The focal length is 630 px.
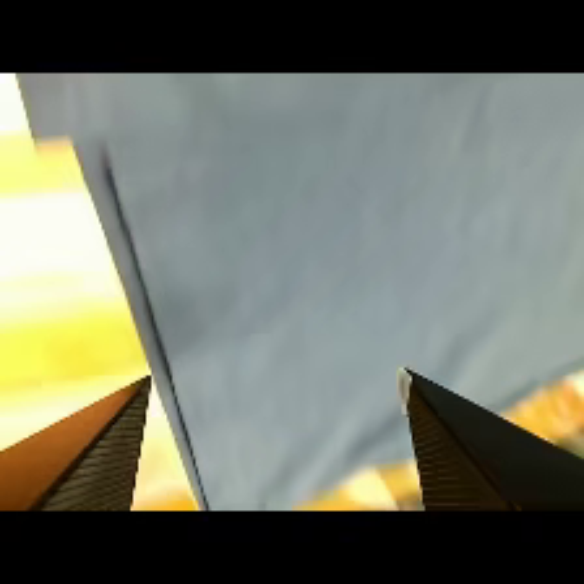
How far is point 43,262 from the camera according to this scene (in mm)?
236

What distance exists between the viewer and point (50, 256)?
0.236 meters

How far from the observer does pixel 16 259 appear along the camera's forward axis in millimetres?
232
